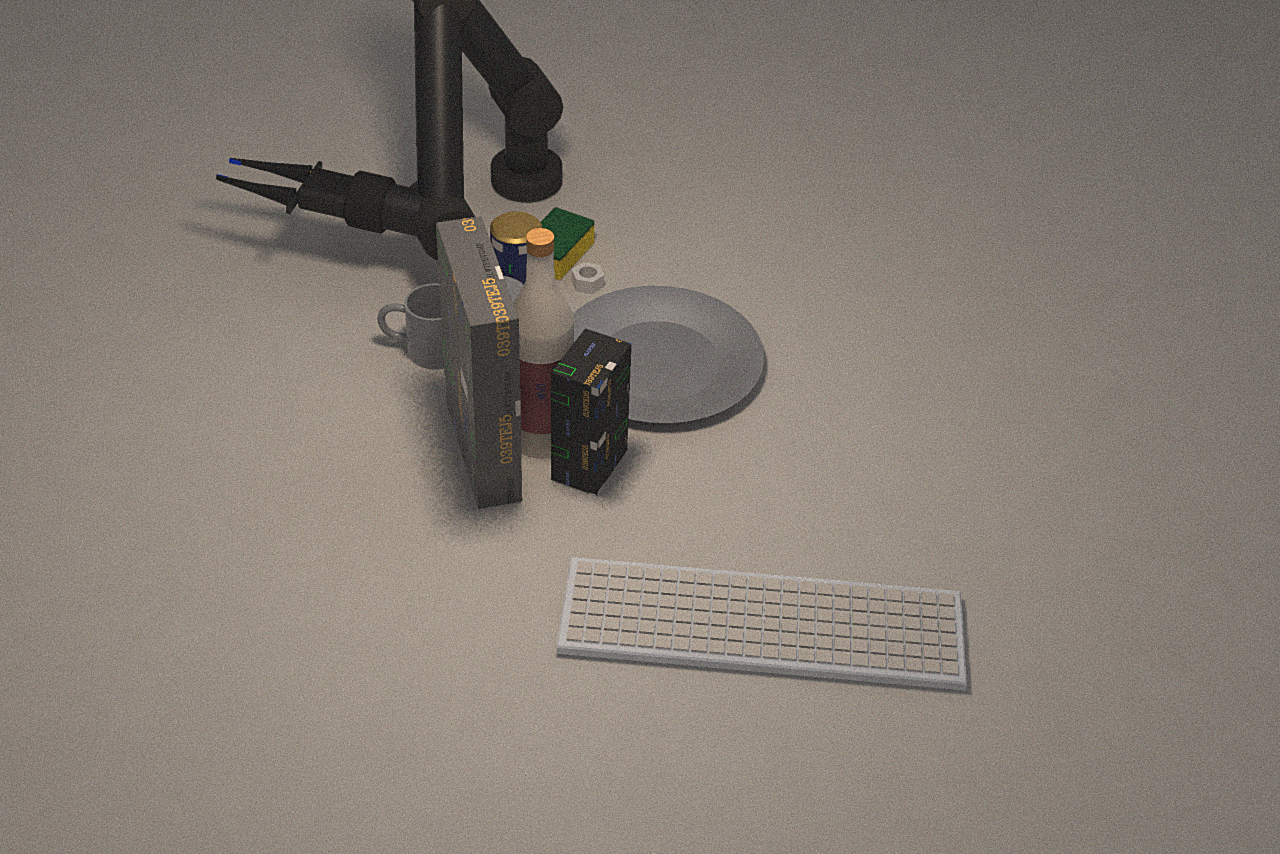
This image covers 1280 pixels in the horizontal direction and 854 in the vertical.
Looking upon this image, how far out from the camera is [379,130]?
2.524m

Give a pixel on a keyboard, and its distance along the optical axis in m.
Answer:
(763,623), 1.846 m

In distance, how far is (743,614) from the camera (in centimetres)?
185.3

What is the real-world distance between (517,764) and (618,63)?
4.350 ft

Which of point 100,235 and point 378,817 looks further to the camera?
point 100,235

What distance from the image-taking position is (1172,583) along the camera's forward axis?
75.88 inches

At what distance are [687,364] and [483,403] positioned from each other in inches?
15.07

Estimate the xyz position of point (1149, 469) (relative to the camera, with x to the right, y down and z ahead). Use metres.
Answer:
(0.613, 0.051, 2.060)

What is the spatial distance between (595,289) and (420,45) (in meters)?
0.385

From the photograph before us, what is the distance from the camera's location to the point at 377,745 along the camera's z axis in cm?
173.0

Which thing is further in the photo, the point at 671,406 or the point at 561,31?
the point at 561,31

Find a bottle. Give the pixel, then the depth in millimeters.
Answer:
[540,341], 1911 millimeters

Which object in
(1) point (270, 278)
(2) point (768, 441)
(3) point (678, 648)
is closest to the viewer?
(3) point (678, 648)

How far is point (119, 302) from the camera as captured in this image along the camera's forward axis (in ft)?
7.280

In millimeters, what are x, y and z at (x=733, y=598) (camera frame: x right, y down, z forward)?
(102, 187, 1866)

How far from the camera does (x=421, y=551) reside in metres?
1.923

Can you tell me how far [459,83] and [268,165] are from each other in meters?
0.278

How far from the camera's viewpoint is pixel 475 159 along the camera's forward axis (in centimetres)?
247.9

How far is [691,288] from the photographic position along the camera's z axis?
89.79 inches
